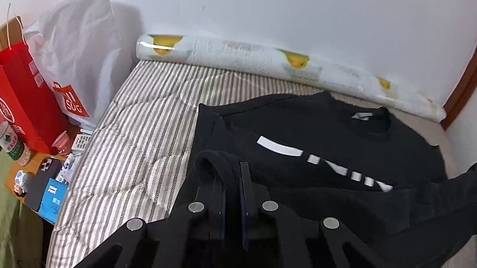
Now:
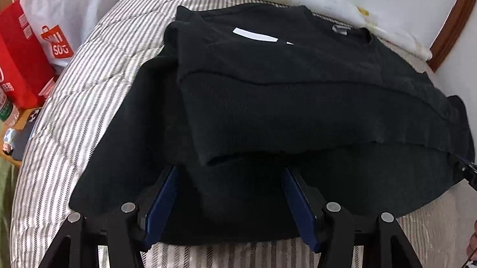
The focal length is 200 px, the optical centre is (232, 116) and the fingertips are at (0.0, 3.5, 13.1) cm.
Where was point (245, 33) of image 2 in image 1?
[269, 144]
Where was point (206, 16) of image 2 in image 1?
[229, 114]
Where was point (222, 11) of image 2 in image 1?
[245, 105]
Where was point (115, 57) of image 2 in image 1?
[135, 159]
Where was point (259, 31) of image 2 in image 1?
[283, 139]
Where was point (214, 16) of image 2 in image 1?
[237, 113]
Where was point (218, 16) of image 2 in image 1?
[241, 114]
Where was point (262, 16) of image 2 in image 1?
[286, 113]
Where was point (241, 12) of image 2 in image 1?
[264, 106]
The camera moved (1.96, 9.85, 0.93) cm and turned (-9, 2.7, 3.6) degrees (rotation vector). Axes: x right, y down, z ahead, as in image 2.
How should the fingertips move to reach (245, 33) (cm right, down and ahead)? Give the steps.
Same point in image 1: (269, 144)
Lens distortion: too large to triangulate
Estimated depth ≈ 23.3 cm
Right of the camera ≈ 1.6 cm
Down from the camera ≈ -10.3 cm
From the fingertips = (right, down, depth) - fingertips = (1.6, -10.3, 23.3) - (0.0, 3.5, 13.1) = (1.6, -13.8, 10.2) cm
Is that point where the fingertips would close? no
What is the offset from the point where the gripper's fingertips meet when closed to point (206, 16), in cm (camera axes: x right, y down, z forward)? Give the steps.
Same point in image 1: (229, 114)
Lens distortion: too large to triangulate
Estimated depth ≈ 25.5 cm
Right of the camera ≈ -3.7 cm
Down from the camera ≈ -14.1 cm
From the fingertips = (right, down, depth) - fingertips = (-3.7, -14.1, 25.5) - (0.0, 3.5, 13.1) = (-3.7, -17.6, 12.4) cm
Is that point where the fingertips would close? no
